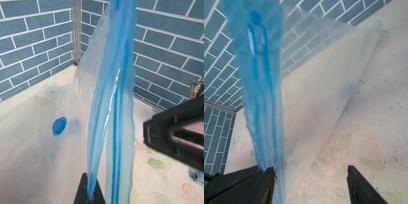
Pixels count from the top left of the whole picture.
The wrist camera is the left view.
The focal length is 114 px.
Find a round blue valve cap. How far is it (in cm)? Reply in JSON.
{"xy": [59, 126], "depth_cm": 36.5}
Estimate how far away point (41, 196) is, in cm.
25.0
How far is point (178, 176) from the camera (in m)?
0.296
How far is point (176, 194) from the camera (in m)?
0.272
